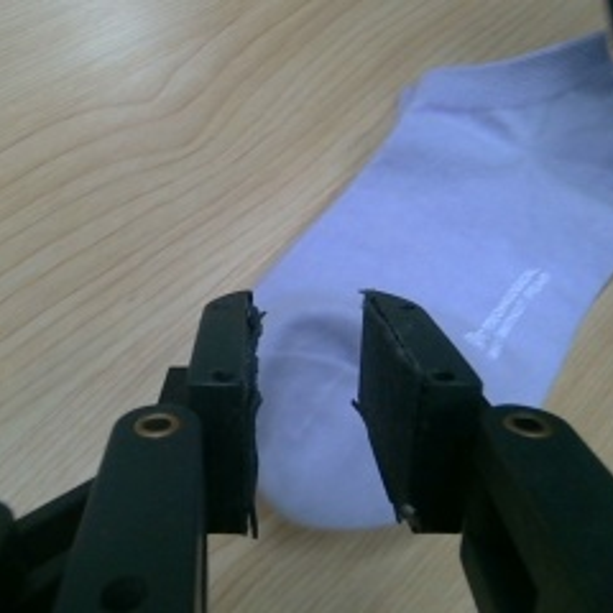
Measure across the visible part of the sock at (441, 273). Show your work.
True span ~ 8.3 cm
Edge pixels: (341, 197), (560, 365)
Span in pixels = sqrt((560 - 341)**2 + (365 - 197)**2) = 276 px
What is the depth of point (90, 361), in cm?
15.4
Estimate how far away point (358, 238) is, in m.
0.17
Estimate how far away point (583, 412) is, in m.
0.16
